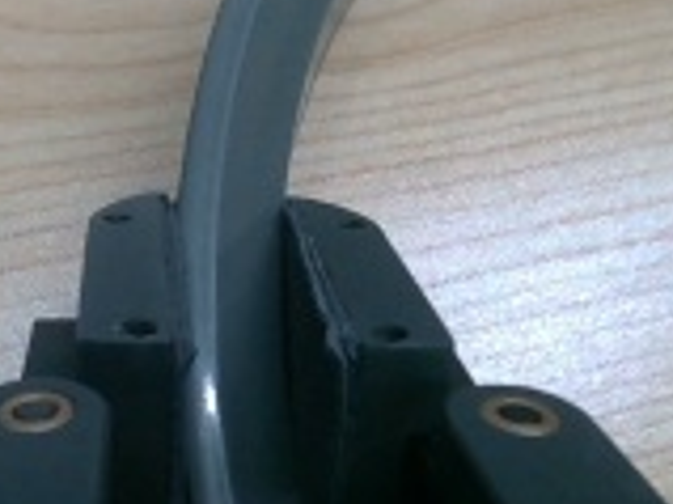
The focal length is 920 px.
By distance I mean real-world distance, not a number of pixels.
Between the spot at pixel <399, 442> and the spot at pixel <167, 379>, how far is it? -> 2.1 centimeters
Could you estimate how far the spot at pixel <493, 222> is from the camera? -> 12.8 centimeters
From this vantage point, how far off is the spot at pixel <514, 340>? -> 12.1 centimeters
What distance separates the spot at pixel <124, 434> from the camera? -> 7.9 centimeters
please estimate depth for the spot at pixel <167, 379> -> 7.9 centimeters
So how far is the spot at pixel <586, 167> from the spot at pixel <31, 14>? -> 8.0 centimeters
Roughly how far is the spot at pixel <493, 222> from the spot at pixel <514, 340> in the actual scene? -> 1.7 centimeters
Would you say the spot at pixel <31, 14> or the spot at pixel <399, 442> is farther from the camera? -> The spot at pixel <31, 14>
